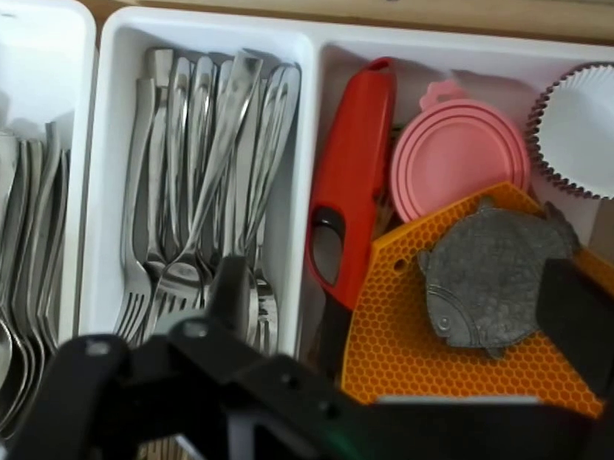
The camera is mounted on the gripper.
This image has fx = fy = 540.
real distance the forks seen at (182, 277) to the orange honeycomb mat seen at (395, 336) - 13.5 centimeters.
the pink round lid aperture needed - 8.2 centimeters.
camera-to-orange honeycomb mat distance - 32.6 centimeters.
